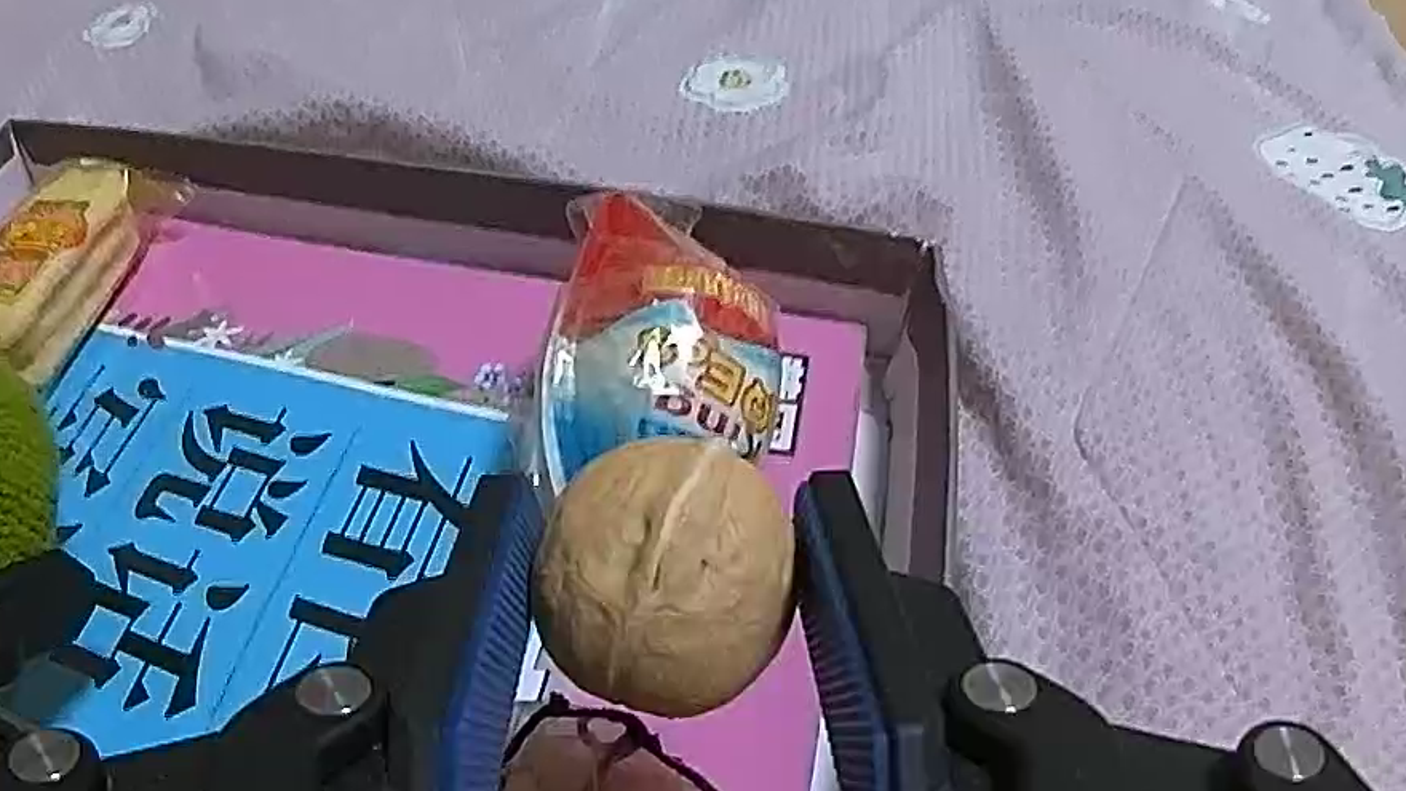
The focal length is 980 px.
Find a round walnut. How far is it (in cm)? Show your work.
Pixel: (665, 564)
Edge pixels: (540, 550), (789, 599)
Size in the image = √((789 − 540)² + (599 − 550)²) = 254 px
Real size ≈ 2.9 cm
Depth = focal length × real size / size in the image = 980 × 2.9 / 254 = 11.2 cm
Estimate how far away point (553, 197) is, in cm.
26.0
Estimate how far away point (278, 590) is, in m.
0.192
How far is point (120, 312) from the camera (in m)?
0.257
